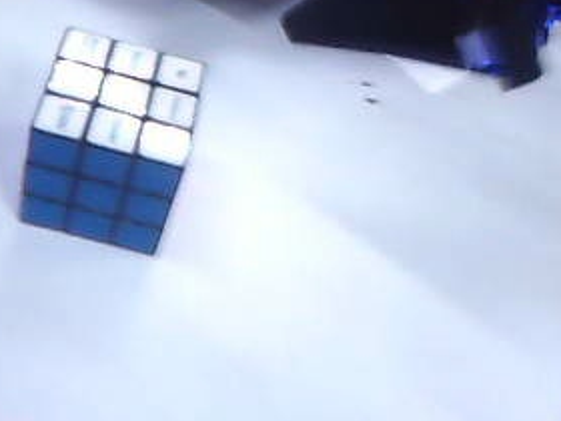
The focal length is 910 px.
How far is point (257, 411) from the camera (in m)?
0.329
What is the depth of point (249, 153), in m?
0.410
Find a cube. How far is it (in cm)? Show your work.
Location: (113, 127)
Opposite edges: (84, 238), (136, 44)
Size in pixels = √((136 - 84)² + (238 - 44)²) = 201 px
Physical size ≈ 7.8 cm
Distance from the camera = focal length × physical size / size in pixels = 910 × 7.8 / 201 = 35.3 cm
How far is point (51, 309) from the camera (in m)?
0.333
